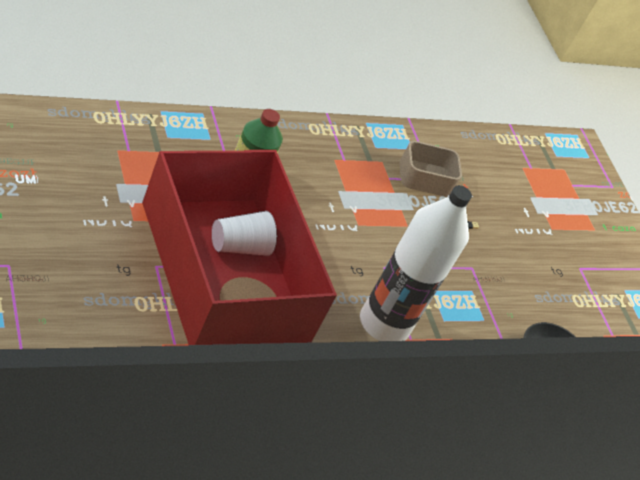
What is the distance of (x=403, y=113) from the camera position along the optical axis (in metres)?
3.472

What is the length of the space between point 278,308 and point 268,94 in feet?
4.950

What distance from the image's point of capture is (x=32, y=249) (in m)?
1.955

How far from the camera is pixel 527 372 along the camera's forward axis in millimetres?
1358

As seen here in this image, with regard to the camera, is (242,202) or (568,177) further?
(568,177)

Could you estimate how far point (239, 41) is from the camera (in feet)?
11.295

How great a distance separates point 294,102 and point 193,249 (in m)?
1.503

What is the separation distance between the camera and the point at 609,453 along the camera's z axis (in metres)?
1.570

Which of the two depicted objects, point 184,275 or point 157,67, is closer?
point 184,275

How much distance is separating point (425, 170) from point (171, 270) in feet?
1.974

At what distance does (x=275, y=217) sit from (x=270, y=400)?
0.861m

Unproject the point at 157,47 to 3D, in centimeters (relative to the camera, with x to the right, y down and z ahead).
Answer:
(-41.6, -49.2, 331.5)

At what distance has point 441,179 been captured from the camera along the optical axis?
7.608ft

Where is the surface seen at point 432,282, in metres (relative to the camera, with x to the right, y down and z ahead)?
(0.170, 0.064, 1.964)

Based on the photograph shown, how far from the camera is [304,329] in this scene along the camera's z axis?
1.977 meters

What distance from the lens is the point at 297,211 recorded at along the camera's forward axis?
2.031 m

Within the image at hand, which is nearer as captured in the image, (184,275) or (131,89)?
(184,275)
